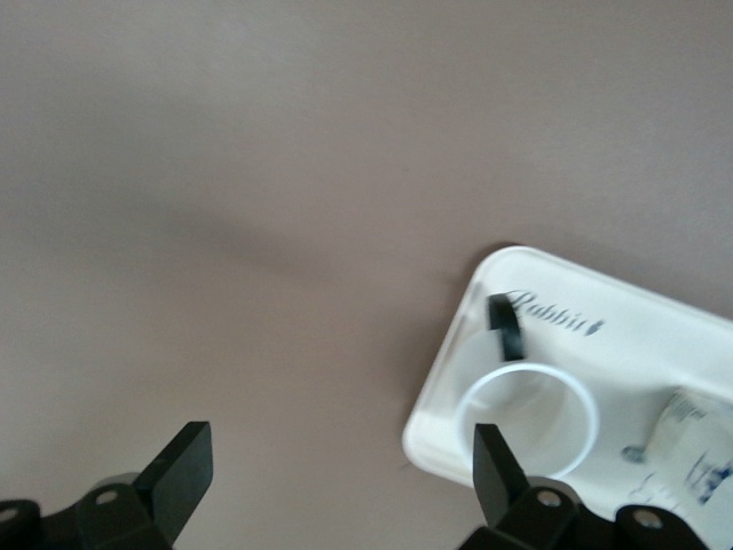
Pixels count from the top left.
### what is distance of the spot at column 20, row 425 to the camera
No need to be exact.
The camera is 0.45m from the spot at column 20, row 425.

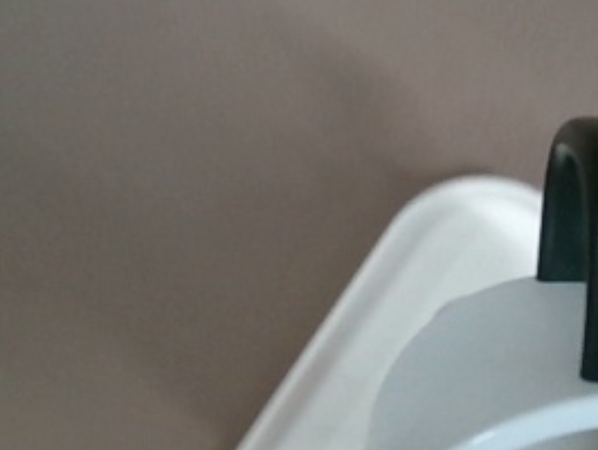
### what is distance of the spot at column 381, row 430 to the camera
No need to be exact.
The camera is 0.15m from the spot at column 381, row 430.

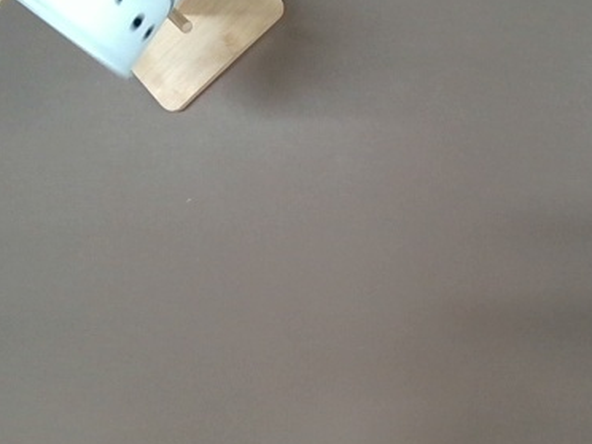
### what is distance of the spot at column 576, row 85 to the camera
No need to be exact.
The camera is 0.59m from the spot at column 576, row 85.

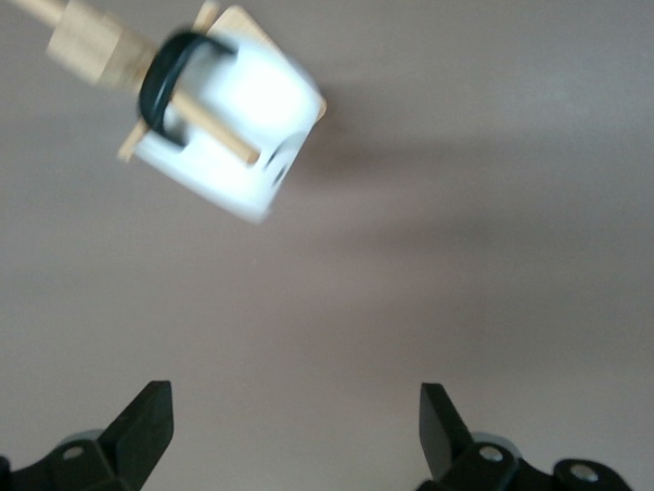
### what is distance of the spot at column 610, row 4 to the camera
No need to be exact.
The camera is 0.49m from the spot at column 610, row 4.

